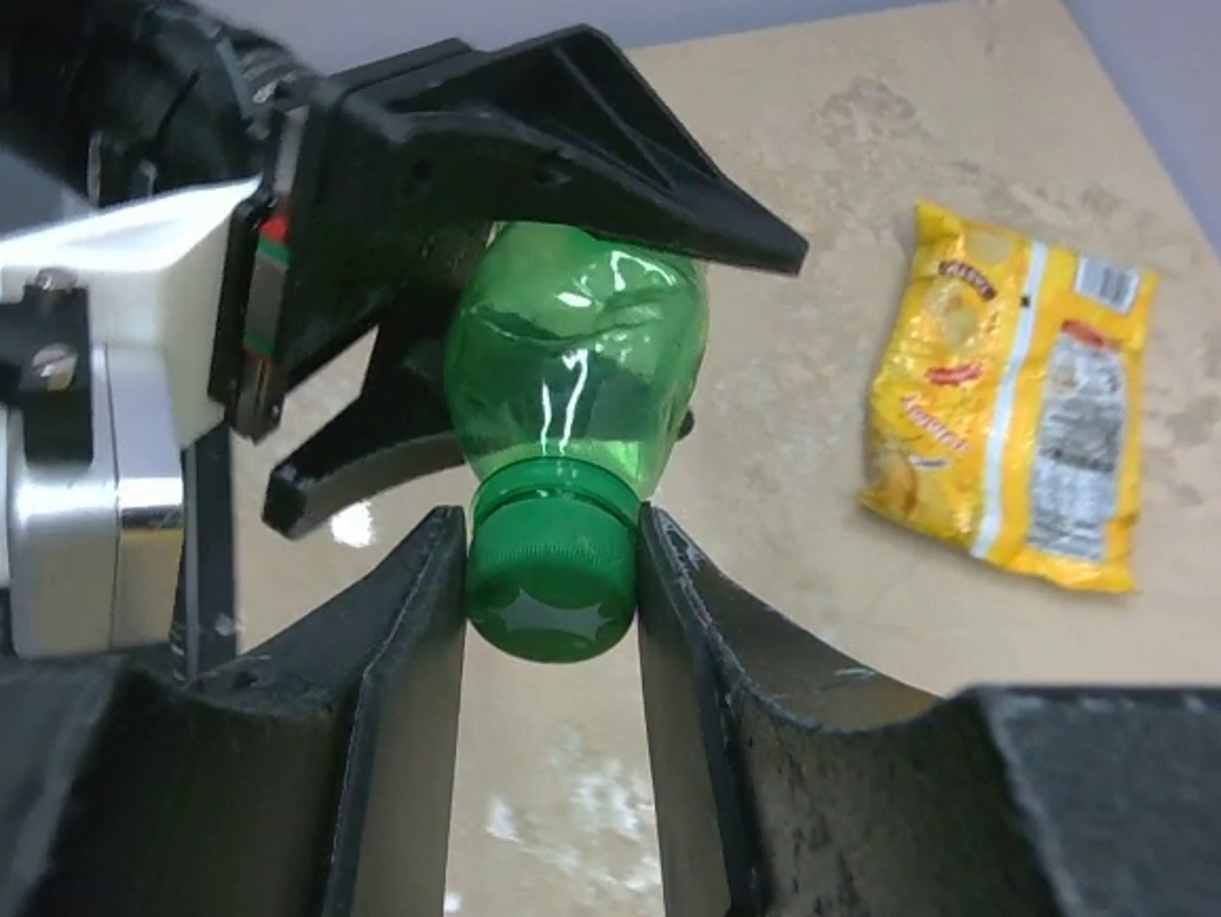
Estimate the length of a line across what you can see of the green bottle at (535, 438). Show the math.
Physical span ≈ 4.4 cm
Edge pixels: (454, 417), (660, 472)
Span in the image = √((660 − 454)² + (472 − 417)²) = 213 px
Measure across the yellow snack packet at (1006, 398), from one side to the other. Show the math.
Physical span ≈ 16.1 cm
Edge pixels: (881, 366), (1139, 432)
Span in the image = √((1139 − 881)² + (432 − 366)²) = 266 px
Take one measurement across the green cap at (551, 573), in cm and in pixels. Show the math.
Physical span ≈ 3.4 cm
Edge pixels: (548, 659), (556, 459)
Span in the image = √((556 − 548)² + (659 − 459)²) = 200 px
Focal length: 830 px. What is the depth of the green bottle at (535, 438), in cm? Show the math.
Distance from the camera = focal length × physical span / span in the image = 830 × 4.4 / 213 = 17.1 cm
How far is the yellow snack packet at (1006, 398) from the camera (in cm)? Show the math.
Distance from the camera = focal length × physical span / span in the image = 830 × 16.1 / 266 = 50.2 cm
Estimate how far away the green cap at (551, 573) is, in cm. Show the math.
Distance from the camera = focal length × physical span / span in the image = 830 × 3.4 / 200 = 14.1 cm
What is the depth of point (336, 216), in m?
0.143
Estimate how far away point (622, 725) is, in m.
0.474
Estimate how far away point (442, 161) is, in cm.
14.1
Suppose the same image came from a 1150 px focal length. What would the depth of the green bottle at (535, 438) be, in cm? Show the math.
Distance from the camera = focal length × physical span / span in the image = 1150 × 4.4 / 213 = 23.8 cm
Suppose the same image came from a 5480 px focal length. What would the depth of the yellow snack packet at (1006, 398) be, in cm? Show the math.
Distance from the camera = focal length × physical span / span in the image = 5480 × 16.1 / 266 = 331.7 cm
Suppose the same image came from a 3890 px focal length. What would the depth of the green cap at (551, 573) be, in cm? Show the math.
Distance from the camera = focal length × physical span / span in the image = 3890 × 3.4 / 200 = 66.1 cm
